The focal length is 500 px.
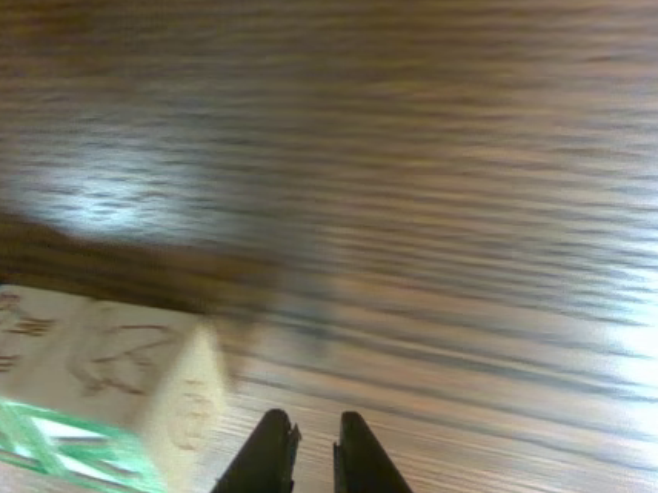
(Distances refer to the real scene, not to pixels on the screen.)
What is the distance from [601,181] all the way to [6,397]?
113mm

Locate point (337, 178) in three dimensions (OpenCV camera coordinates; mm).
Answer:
(1, -11, 82)

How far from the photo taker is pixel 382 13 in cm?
6.6

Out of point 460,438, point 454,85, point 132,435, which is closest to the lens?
point 454,85

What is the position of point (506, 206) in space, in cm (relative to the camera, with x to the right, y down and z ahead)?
(2.7, -0.6, 7.6)

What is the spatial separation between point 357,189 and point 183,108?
0.032m

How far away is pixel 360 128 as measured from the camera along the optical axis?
76 millimetres

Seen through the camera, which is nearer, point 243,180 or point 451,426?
point 243,180

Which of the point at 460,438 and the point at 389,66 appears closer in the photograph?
the point at 389,66

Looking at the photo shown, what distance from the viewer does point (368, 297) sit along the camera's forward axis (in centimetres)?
9.4

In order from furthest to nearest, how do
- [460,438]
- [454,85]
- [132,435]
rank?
[460,438] → [132,435] → [454,85]

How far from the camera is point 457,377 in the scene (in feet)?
0.328

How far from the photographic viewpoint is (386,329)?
98 mm

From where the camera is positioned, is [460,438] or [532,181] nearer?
[532,181]

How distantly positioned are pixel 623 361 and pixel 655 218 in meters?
0.029

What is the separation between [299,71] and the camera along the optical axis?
0.073 metres

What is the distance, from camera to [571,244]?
0.254 feet

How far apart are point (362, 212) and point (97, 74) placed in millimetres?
51

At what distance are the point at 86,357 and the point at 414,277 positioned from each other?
0.070 meters

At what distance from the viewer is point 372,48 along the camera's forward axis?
6.9 centimetres

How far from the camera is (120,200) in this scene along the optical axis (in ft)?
0.322

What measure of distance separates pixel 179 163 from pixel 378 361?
0.183ft

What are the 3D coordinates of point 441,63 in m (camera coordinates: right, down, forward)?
(0.015, -0.024, 0.067)
